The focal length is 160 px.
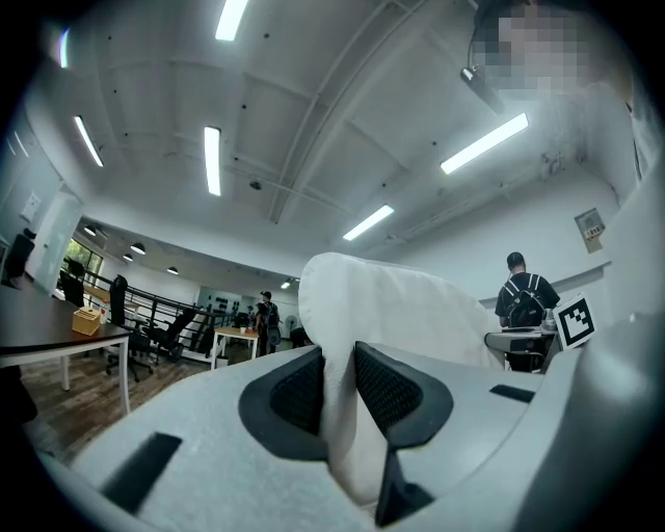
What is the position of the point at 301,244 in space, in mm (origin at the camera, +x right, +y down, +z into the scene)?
(-898, -551, 3852)

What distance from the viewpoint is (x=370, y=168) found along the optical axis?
7.523 feet

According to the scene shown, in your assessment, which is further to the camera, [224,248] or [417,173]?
[224,248]

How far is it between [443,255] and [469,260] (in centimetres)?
51.2

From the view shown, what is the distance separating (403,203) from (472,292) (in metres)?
1.974

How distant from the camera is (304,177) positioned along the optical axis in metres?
2.379

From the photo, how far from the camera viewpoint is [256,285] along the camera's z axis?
5.439m

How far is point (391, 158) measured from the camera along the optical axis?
6.791 ft

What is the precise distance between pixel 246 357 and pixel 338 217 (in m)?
3.951

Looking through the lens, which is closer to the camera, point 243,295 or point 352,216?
point 352,216

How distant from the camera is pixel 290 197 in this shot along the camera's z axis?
2.849 meters

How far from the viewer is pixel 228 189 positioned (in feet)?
9.188

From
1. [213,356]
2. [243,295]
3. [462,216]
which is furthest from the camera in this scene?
[243,295]

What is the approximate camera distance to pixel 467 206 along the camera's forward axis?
2232 millimetres

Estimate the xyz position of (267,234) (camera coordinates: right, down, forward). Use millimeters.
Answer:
(-1636, -757, 3451)

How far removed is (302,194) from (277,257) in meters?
1.691

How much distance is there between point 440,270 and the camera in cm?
269.0

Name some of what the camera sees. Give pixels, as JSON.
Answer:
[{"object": "backpack", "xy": [522, 296]}]
